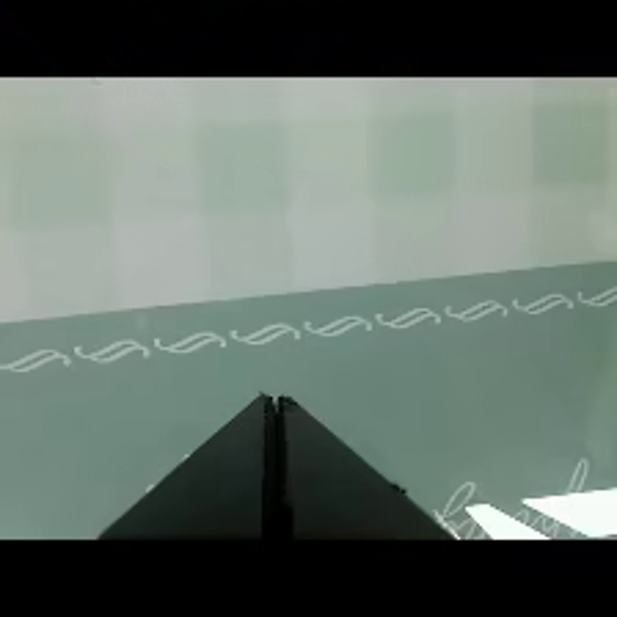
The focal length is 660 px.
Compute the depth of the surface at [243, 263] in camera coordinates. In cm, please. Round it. Close to 30 cm.
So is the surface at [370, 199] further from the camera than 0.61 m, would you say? Nope
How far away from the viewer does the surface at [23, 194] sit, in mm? Approximately 278 mm.
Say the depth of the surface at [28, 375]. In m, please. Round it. Its depth is about 0.29 m.
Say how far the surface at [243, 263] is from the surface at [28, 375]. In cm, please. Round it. roughly 11 cm
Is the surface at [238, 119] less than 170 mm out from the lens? Nope
